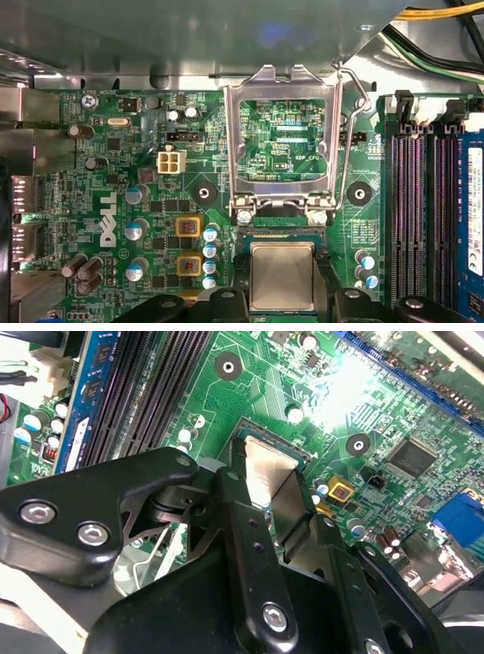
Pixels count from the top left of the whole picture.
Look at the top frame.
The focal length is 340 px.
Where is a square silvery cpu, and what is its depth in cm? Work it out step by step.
Location: (282, 275)
Edge pixels: (282, 243), (282, 310)
Span in the image = 310 - 243 = 67 px
Real span ≈ 3.1 cm
Depth = focal length * real span / span in the image = 340 * 3.1 / 67 = 15.7 cm
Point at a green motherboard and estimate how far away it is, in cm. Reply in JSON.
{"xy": [161, 183], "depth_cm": 16.3}
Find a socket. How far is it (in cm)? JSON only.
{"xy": [281, 234], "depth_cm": 15.8}
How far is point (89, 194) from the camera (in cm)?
16.3
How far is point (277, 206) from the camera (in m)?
0.16
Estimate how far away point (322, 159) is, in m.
0.16
